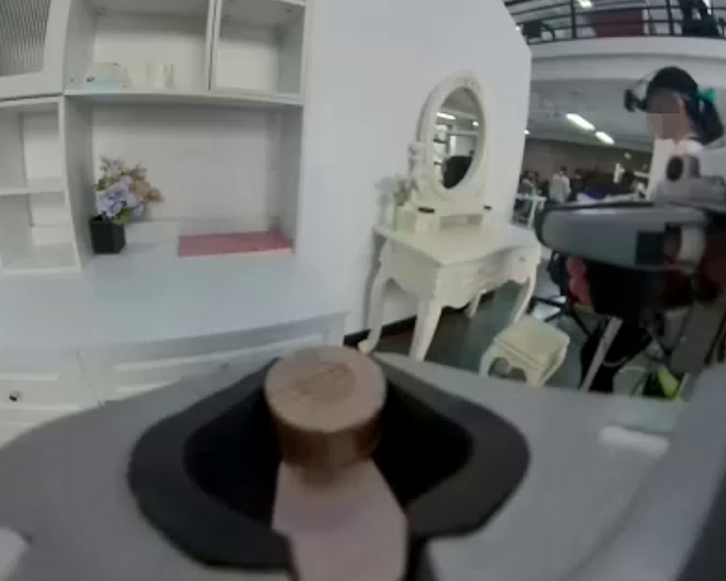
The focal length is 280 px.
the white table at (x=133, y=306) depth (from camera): 58 cm.
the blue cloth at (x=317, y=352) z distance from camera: Not in the image.
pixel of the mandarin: Can't see any mandarin.
